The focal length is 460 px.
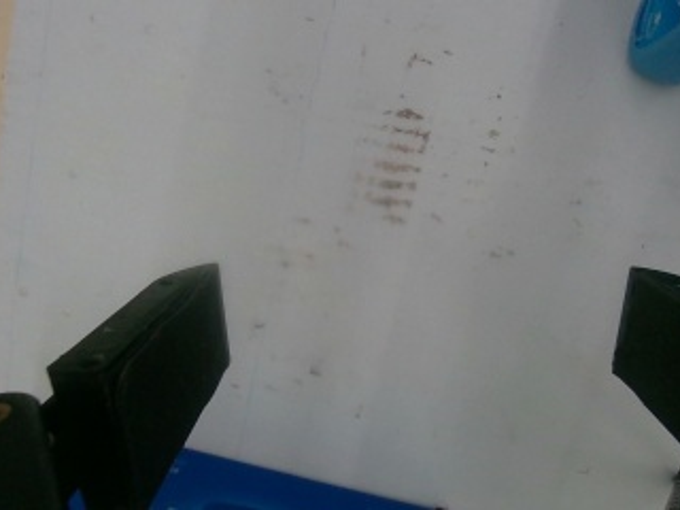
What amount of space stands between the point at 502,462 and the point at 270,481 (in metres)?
0.161

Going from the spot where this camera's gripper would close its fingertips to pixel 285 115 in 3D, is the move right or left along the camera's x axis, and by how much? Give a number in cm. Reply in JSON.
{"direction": "left", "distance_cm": 5.2}

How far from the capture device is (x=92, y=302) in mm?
333

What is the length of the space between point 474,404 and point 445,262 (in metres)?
0.100

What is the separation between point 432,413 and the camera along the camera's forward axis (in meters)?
0.311

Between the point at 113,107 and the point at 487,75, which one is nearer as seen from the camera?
the point at 487,75

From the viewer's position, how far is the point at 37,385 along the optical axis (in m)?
0.350

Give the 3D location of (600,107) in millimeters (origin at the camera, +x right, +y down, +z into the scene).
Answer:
(160, -91, 272)

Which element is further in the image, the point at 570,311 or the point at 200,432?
the point at 200,432

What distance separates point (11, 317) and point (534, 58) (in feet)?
1.295

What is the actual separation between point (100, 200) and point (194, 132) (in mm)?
80

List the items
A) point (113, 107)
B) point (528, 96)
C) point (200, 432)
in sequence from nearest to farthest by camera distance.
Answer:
1. point (528, 96)
2. point (113, 107)
3. point (200, 432)

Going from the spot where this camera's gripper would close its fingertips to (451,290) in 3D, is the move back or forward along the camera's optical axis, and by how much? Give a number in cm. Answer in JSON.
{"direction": "forward", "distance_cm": 18.5}

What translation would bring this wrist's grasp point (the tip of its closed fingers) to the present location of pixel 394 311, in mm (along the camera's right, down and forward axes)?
(18, 30, 192)

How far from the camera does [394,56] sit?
0.284m

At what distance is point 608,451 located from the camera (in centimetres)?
30.0

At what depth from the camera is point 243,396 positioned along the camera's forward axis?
32.7 centimetres

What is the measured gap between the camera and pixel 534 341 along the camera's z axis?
29.5cm

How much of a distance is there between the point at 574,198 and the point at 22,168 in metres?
0.365

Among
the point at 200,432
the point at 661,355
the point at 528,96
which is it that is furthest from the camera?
the point at 200,432

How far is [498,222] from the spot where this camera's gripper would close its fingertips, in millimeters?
197

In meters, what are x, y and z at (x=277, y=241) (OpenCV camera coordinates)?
(-0.041, -0.009, 0.309)

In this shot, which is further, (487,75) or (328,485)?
(328,485)

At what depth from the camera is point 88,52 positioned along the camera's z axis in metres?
0.308

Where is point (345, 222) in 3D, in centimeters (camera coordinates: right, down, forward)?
(0.4, -2.1, 30.1)

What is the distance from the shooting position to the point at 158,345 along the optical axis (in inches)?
2.79

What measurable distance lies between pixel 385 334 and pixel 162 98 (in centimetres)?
21.2
